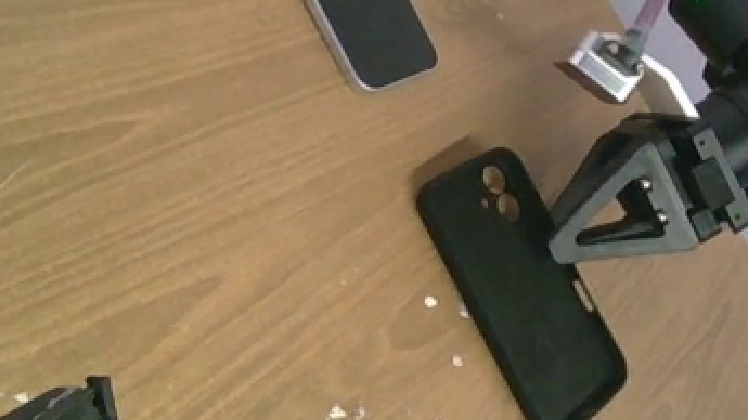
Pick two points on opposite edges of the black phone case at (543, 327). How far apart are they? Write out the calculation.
True span ≈ 15.3 cm
Opposite edges: (459, 165), (589, 417)
Apparent span = √((589 - 459)² + (417 - 165)²) = 284 px
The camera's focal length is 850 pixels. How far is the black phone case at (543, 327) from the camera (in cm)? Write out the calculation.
Depth = focal length · true span / apparent span = 850 · 15.3 / 284 = 45.8 cm
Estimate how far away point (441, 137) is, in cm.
47.5
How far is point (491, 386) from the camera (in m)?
0.424
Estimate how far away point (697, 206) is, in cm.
45.5
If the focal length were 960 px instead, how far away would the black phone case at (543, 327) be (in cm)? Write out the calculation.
Depth = focal length · true span / apparent span = 960 · 15.3 / 284 = 51.7 cm
